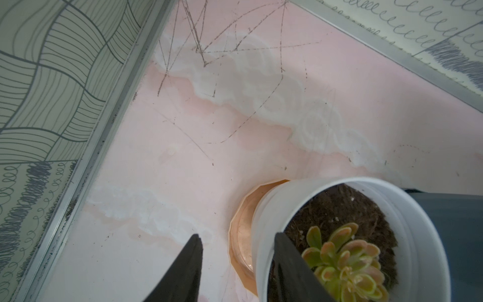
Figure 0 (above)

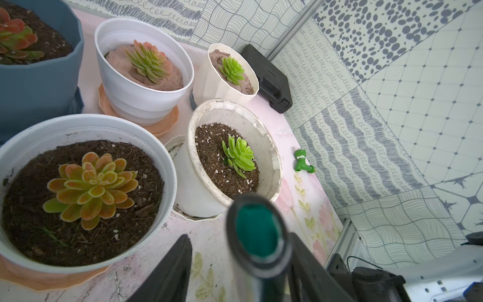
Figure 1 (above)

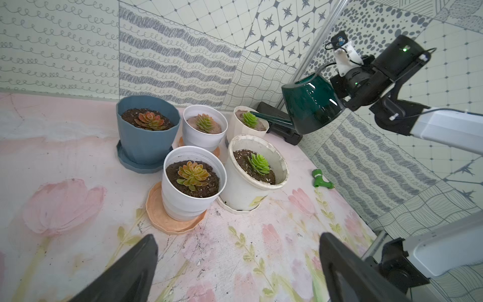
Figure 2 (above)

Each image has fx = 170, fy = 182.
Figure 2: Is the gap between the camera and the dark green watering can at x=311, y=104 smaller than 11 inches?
No.
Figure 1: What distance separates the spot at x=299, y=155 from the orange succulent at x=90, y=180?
23 inches.
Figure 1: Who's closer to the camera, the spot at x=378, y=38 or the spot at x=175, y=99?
The spot at x=175, y=99.
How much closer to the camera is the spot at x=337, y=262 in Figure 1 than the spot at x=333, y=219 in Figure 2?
5 inches.
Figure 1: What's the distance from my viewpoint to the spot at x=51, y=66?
6 inches.
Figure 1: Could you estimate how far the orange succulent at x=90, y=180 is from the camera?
6 inches.
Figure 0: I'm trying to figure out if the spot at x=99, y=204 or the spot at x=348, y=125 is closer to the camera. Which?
The spot at x=99, y=204.
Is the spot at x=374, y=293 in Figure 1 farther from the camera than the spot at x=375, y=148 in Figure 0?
Yes.
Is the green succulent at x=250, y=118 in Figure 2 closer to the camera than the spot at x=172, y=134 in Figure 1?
No.
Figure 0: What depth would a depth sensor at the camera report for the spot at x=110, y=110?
9 inches.
